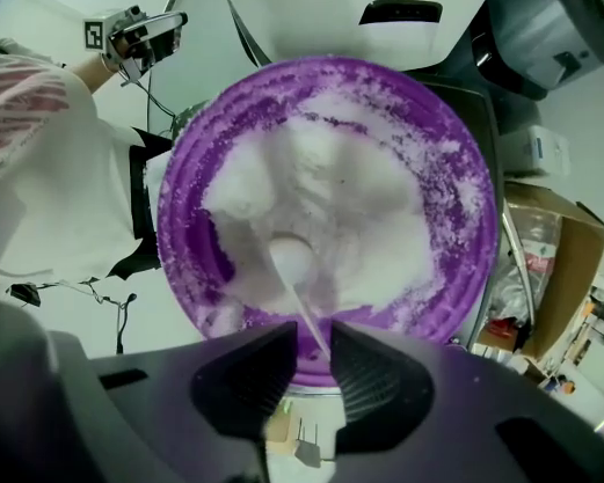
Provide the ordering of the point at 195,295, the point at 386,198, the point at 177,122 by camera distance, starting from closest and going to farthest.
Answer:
the point at 195,295 → the point at 386,198 → the point at 177,122

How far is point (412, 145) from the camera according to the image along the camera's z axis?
80 mm

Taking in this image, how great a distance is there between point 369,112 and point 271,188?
0.079m

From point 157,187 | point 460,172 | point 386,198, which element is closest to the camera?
point 460,172

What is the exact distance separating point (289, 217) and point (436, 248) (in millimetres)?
106

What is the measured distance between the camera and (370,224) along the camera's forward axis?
126 millimetres

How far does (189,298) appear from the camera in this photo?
9.0cm

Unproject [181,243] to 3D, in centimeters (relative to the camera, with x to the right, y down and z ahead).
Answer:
(-6.8, 0.2, 8.8)

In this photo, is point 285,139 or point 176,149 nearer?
point 176,149

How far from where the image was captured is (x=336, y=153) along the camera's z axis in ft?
0.367

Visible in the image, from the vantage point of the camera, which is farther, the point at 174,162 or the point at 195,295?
the point at 195,295

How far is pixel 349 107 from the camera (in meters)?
0.076

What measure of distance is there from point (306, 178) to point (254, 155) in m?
0.040

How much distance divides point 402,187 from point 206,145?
122 mm

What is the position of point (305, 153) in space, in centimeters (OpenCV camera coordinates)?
(0.2, -6.1, 11.2)

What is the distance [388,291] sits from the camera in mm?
124

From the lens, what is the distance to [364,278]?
136mm

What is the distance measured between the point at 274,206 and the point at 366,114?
0.285 ft

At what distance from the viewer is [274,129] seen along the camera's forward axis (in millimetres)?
95

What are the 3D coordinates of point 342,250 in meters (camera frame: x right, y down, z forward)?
(0.033, 0.008, 0.138)

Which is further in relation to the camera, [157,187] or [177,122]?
[157,187]

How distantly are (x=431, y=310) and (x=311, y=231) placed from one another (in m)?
0.099

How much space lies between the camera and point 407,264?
115 millimetres
